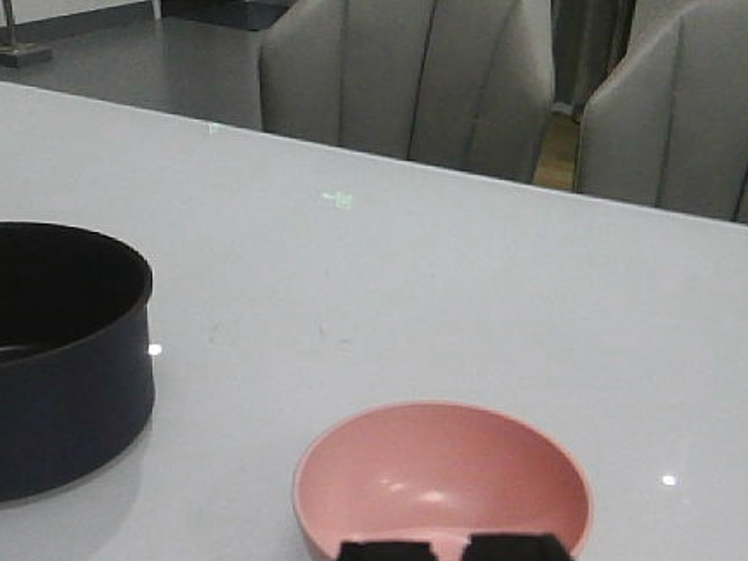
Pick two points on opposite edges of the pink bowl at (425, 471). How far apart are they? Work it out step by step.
Actual size ≈ 13.7 cm
Edge pixels: (297, 470), (589, 522)
Apparent size = √((589 − 297)² + (522 − 470)²) = 297 px
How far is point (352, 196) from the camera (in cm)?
84.6
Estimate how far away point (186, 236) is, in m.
0.732
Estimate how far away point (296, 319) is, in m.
0.625
